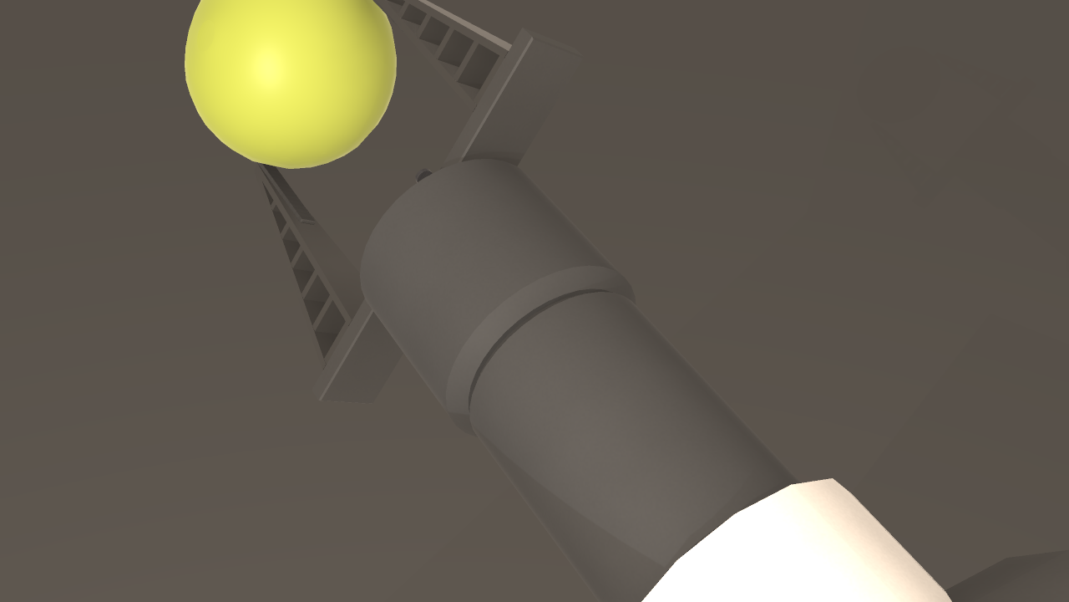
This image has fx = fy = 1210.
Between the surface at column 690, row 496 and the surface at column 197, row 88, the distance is nine inches.
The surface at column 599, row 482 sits eleven inches from the camera.
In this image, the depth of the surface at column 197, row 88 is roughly sixteen inches.
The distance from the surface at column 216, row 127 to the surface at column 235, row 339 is sixty inches.
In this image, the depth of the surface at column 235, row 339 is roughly seventy-four inches.
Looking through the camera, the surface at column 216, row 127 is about sixteen inches away.
